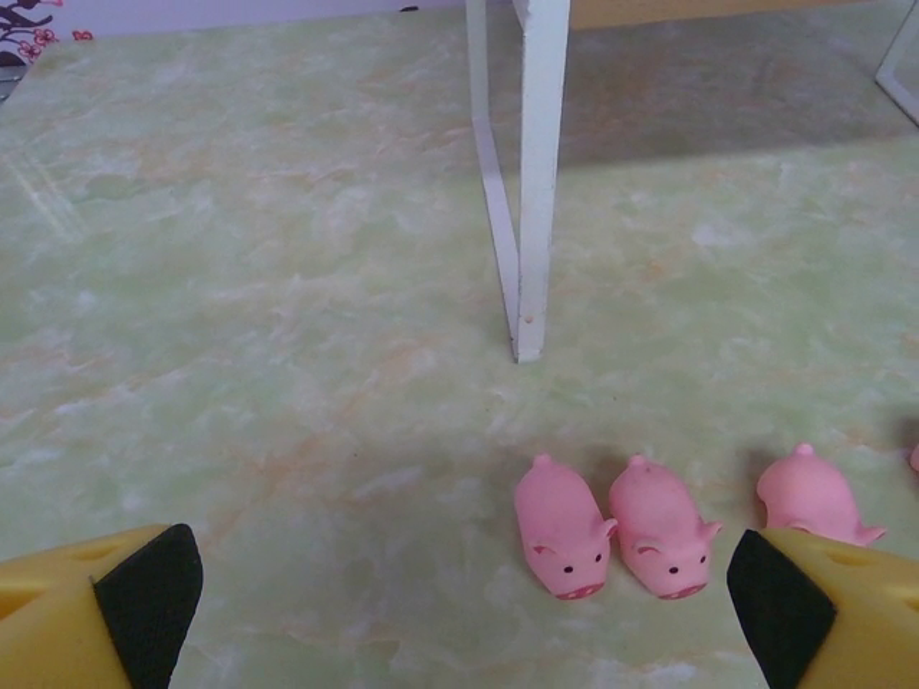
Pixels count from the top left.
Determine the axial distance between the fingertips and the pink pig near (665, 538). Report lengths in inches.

That'd be 2.7 inches.

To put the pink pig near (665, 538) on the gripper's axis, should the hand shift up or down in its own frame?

Move down.

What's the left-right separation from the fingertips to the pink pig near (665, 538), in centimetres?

From here, 6.8 centimetres to the right.

